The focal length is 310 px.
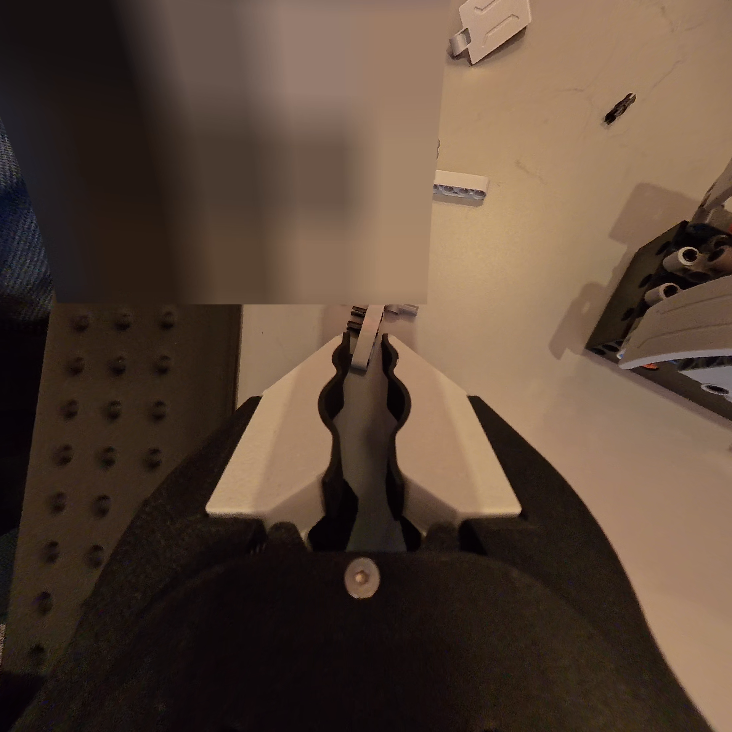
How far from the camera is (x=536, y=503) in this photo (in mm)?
65

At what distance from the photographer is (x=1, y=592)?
0.831ft

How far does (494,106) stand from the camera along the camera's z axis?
6.59 inches

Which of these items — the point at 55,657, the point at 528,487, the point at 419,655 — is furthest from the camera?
the point at 55,657

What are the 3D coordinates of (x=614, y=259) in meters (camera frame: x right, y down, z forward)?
(0.122, -0.052, 0.150)

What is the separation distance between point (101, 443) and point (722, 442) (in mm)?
281

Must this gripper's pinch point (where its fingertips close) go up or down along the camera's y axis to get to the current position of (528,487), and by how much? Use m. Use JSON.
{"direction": "down", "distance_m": 0.042}

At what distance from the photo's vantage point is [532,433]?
0.473ft

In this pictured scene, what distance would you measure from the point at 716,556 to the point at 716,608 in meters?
0.020

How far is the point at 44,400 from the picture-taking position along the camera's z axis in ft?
0.495

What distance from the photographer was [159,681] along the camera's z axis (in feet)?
0.129

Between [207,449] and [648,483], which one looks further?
[648,483]

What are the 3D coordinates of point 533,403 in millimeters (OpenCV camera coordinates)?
(79, 18, 146)

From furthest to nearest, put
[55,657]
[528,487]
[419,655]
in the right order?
[55,657]
[528,487]
[419,655]

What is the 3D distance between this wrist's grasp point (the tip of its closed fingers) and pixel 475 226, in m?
0.082

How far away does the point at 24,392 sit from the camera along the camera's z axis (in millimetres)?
167

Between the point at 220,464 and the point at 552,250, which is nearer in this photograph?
the point at 220,464

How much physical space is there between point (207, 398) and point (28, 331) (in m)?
0.118

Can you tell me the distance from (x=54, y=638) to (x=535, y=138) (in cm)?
33.1

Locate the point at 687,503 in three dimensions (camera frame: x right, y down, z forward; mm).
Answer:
(139, 59, 133)

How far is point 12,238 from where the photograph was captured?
0.513 ft

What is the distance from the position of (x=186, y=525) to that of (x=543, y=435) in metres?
0.144

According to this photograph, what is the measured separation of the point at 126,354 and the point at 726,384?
0.783ft

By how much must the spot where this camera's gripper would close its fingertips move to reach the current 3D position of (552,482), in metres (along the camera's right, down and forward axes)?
(0.042, 0.041, -0.083)

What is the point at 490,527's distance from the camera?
0.199ft

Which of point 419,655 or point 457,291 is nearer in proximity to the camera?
point 419,655

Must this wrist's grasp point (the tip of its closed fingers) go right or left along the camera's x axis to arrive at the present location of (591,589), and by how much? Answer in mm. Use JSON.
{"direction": "right", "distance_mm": 38}
